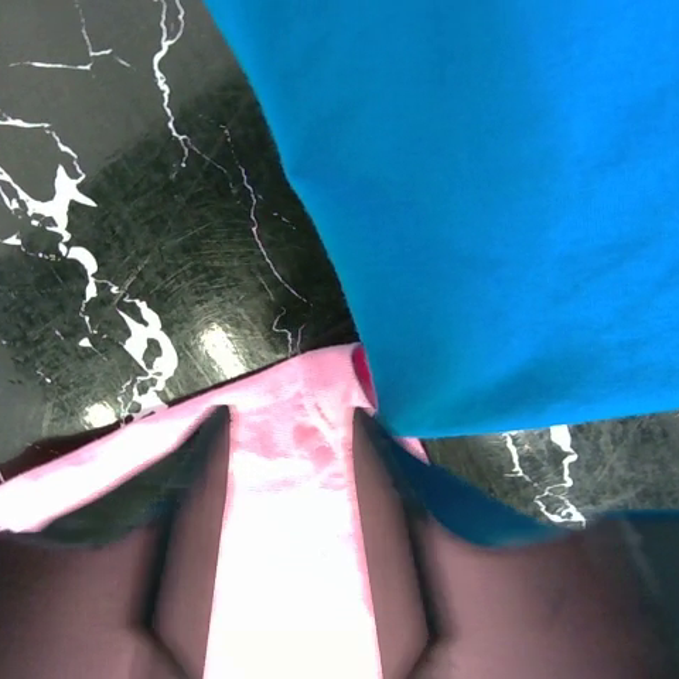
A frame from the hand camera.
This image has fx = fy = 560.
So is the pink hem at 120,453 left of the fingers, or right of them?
Left

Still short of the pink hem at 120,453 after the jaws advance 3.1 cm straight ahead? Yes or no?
No

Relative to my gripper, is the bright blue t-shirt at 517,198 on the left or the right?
Right

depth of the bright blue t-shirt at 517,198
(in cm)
11.2 cm

